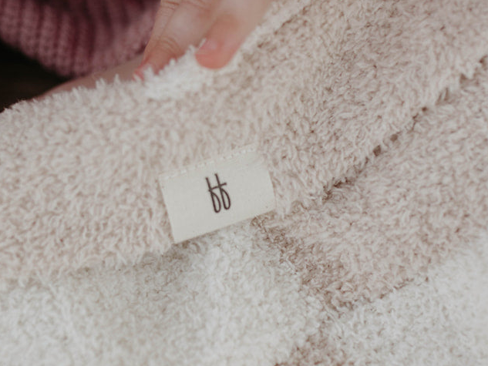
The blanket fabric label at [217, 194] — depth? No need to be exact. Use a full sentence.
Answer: The distance between the camera and the blanket fabric label at [217, 194] comes out to 30 centimeters.
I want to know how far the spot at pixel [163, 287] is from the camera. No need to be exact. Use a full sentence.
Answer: The spot at pixel [163, 287] has a depth from the camera of 31 centimeters.
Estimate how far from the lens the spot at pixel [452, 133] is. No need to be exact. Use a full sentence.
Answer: By my estimate, the spot at pixel [452, 133] is 30 centimeters from the camera.
